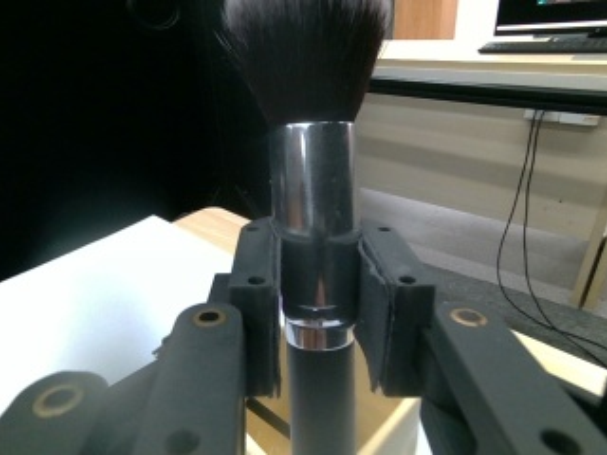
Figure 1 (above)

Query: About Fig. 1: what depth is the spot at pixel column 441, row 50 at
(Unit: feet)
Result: 4.5 ft.
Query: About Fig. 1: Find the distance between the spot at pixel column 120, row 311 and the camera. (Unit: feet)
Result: 1.3 ft.
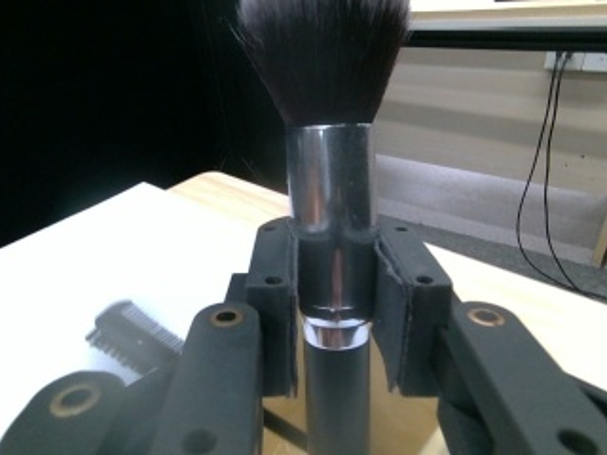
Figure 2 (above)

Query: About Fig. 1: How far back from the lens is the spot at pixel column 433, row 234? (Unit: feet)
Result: 5.3 ft.
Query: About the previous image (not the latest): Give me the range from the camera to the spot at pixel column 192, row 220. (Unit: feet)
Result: 2.0 ft.
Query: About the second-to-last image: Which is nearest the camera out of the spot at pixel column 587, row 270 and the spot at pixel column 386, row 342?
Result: The spot at pixel column 386, row 342.
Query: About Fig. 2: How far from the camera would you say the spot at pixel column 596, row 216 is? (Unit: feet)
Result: 4.1 ft.
